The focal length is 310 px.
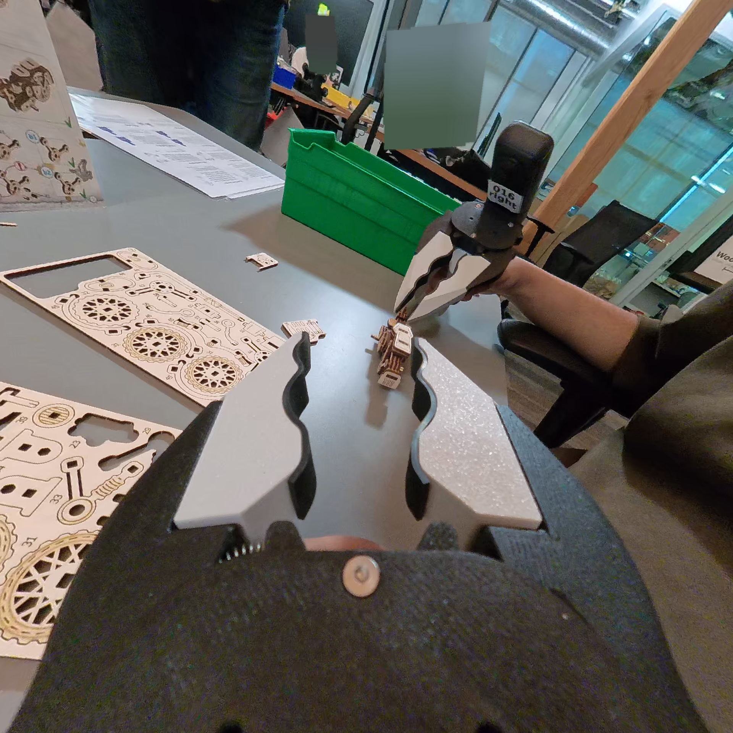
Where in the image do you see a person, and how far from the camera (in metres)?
[190,47], 0.755 metres

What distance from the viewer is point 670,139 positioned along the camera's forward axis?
13.632 feet

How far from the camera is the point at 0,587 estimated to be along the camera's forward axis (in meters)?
0.103

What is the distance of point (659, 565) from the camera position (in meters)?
0.185

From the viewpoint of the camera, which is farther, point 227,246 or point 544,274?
point 544,274

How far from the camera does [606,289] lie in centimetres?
360.0

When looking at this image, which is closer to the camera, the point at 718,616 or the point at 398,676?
the point at 398,676

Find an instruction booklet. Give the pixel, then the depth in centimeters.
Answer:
(35, 131), 23.2 centimeters

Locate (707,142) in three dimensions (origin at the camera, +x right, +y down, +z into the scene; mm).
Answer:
(4452, -2921, 4018)

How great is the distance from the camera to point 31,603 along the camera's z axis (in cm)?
10.5

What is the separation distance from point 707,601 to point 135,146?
68.0 cm

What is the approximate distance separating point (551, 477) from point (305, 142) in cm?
52.5

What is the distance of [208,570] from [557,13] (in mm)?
6789

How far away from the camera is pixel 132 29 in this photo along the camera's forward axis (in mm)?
679

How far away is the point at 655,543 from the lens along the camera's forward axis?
196 mm

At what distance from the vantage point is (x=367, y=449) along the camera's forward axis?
0.695ft

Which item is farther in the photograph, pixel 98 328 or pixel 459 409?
pixel 98 328

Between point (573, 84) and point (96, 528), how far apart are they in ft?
23.829

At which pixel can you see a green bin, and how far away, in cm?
(357, 214), 42.9 cm

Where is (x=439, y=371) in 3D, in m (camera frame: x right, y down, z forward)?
(0.026, 0.002, 0.107)
